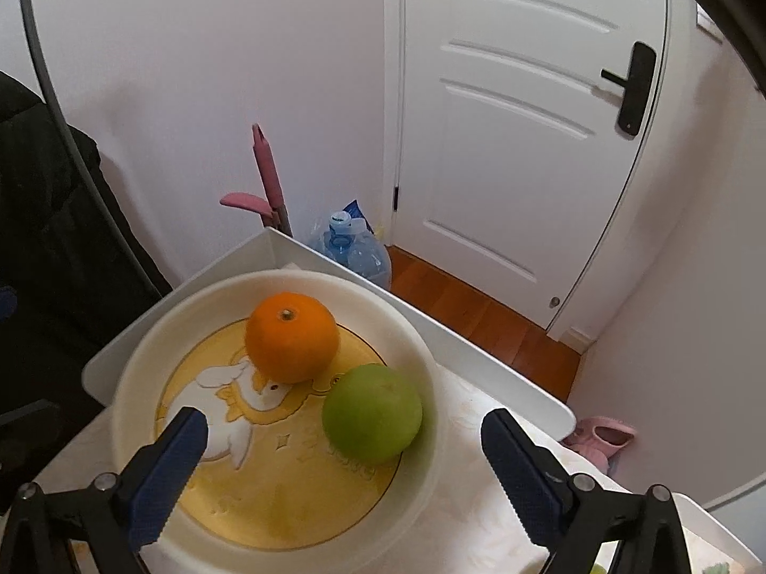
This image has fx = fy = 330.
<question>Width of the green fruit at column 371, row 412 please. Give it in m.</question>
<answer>0.049 m or so.</answer>
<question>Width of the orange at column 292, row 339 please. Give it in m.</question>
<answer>0.057 m or so.</answer>
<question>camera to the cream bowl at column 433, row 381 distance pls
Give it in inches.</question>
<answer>Close to 6.8 in.</answer>
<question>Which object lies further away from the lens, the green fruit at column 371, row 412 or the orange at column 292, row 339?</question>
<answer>That's the orange.</answer>
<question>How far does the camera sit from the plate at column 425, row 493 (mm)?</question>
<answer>It's 138 mm away.</answer>
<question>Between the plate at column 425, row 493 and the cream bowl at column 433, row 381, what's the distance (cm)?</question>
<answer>Around 6.2 cm, point to point.</answer>
